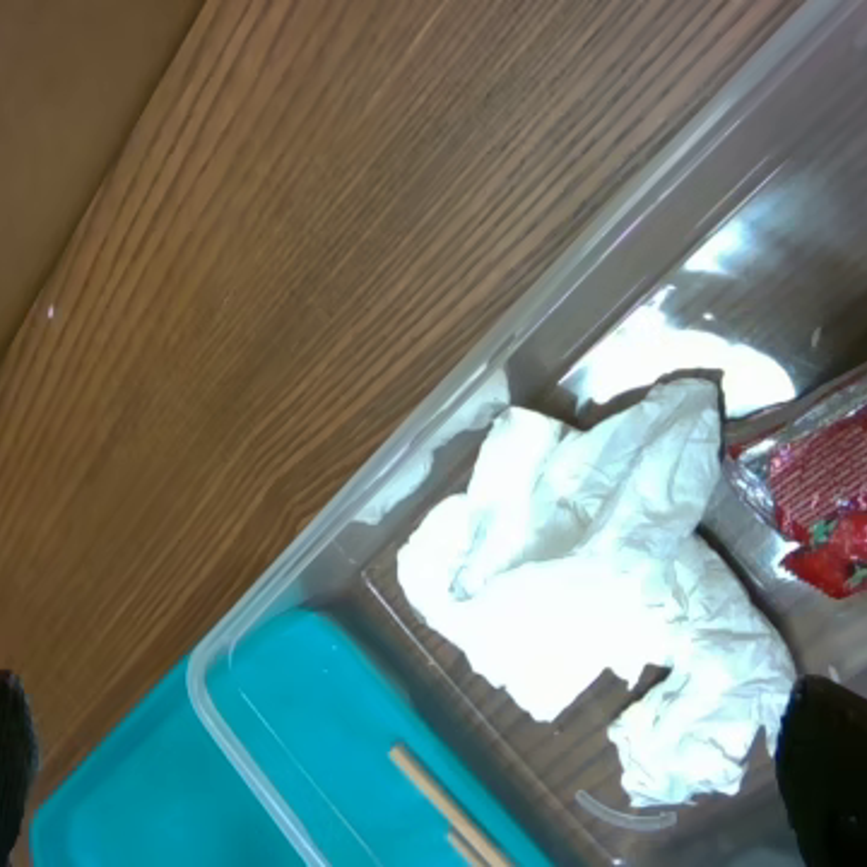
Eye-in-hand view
- As seen in the frame, on which horizontal side of the white napkin located at (x=562, y=576) are the fingertips?
- left
- Would advancing the gripper 20 cm along its pointing direction leave the fingertips short of the point level with the white napkin located at (x=562, y=576)? Answer yes or no.
- no
